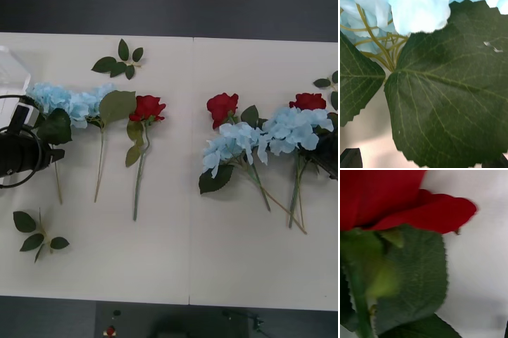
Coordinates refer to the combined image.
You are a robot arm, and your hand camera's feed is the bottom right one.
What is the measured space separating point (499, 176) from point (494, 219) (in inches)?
0.82

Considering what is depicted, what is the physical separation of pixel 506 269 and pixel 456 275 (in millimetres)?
26

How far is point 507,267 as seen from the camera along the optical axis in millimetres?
103

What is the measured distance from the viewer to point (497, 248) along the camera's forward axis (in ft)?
0.329

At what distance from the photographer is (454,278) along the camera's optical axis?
111 mm

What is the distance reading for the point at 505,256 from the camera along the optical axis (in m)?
0.101

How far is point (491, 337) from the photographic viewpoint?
0.122 metres

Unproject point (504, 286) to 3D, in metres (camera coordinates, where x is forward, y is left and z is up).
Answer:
(0.107, -0.043, -0.017)

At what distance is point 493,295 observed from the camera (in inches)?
4.34

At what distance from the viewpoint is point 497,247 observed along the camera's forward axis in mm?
100

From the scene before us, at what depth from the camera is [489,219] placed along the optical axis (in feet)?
0.317

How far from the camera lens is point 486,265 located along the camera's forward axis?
10.4cm

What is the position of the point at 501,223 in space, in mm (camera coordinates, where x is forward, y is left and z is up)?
(97, -39, 15)

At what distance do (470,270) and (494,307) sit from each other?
0.084ft

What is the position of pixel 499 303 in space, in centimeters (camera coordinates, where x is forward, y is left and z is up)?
(11.2, -4.1, -2.7)
